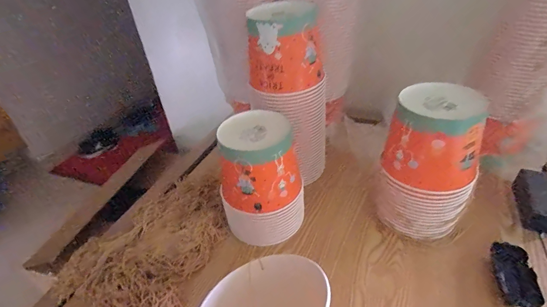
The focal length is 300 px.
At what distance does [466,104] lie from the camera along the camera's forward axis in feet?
1.547

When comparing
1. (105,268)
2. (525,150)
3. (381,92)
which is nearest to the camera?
(105,268)

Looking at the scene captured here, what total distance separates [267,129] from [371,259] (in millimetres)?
299

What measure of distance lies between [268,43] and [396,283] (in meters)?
0.463

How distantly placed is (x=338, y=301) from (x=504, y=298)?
254mm

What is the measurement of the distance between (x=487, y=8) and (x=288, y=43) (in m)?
0.485

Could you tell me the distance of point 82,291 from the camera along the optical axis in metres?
0.523

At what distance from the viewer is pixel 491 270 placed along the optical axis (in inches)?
19.69

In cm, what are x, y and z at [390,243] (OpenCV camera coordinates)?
(21.9, 16.8, 56.6)

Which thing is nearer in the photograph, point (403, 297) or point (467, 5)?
point (403, 297)

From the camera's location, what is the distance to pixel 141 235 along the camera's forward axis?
0.578 meters

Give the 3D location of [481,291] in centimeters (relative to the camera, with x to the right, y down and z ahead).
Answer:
(33.2, 21.9, 48.1)

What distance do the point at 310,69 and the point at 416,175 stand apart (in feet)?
0.860

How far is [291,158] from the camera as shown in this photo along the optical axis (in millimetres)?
527

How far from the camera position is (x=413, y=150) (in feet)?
1.594

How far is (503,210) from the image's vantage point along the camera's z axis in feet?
1.928

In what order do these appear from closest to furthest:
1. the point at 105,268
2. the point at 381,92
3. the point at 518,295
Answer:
the point at 518,295, the point at 105,268, the point at 381,92

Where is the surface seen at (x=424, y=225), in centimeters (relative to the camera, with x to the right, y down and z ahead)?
(27.3, 13.1, 54.7)

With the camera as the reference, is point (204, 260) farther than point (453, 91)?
Yes

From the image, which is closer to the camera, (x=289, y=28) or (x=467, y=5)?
(x=289, y=28)

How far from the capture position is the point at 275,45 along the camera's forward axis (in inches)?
20.60

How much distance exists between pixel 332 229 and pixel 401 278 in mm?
143

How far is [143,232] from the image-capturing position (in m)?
0.583
